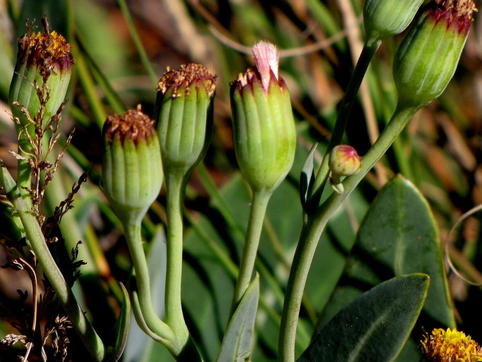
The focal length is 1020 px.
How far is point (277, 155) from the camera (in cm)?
16.2
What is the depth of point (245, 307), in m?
0.16
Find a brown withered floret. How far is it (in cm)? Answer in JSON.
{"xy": [187, 80], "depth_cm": 15.9}
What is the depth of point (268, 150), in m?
0.16
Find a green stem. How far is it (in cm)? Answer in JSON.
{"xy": [296, 298], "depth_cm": 16.2}
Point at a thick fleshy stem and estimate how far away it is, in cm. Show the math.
Pixel: (345, 115)
Edges: (309, 208), (373, 42)
Span in pixels = √((373 - 309)² + (208 - 42)²) = 178 px
Real span ≈ 2.9 cm
Depth = focal length · real span / span in pixels = 1020 · 2.9 / 178 = 16.6 cm
